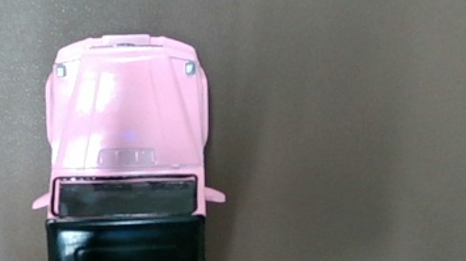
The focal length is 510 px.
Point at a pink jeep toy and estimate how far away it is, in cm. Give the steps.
Location: (126, 93)
Edge pixels: (47, 127), (206, 123)
Apparent size = √((206 − 47)² + (127 − 123)²) = 159 px
Actual size ≈ 5.0 cm
Depth = focal length × actual size / apparent size = 510 × 5.0 / 159 = 16.0 cm
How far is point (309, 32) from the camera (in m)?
0.18
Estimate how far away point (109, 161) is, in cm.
15.0
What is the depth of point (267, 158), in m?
0.18
